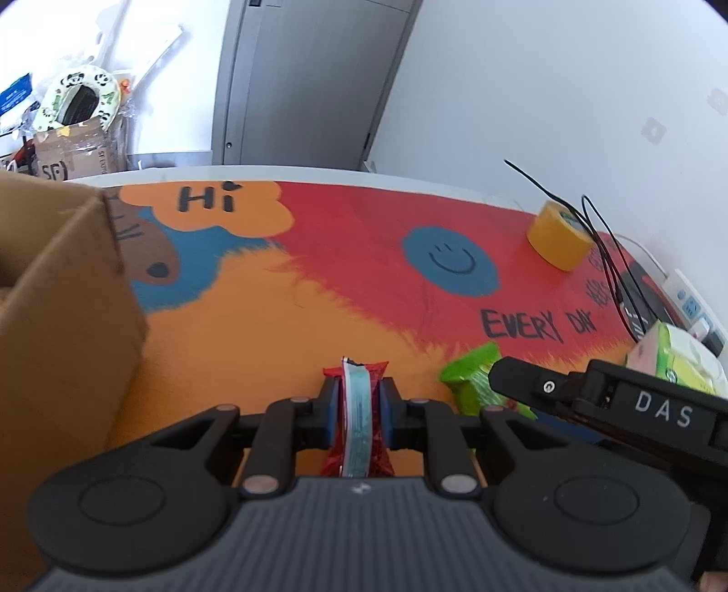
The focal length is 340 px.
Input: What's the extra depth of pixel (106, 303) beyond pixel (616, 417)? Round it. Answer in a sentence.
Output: Along the viewing axis, pixel (106, 303) lies beyond pixel (616, 417) by 2 centimetres.
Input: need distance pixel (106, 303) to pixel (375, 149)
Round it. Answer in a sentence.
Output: The vector from pixel (106, 303) to pixel (375, 149) has a length of 185 centimetres.
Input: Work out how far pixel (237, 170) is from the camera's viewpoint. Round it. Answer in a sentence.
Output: From the lens, pixel (237, 170) is about 30 centimetres away.
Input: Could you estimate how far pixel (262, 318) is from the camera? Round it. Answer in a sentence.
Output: Looking through the camera, pixel (262, 318) is about 20 centimetres away.
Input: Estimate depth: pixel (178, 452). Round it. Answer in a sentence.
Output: Along the camera's viewing axis, pixel (178, 452) is 7 centimetres out.
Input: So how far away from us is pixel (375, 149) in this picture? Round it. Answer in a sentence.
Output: Pixel (375, 149) appears at a camera distance of 173 centimetres.
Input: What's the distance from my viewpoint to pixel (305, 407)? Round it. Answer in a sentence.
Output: From the lens, pixel (305, 407) is about 10 centimetres away.
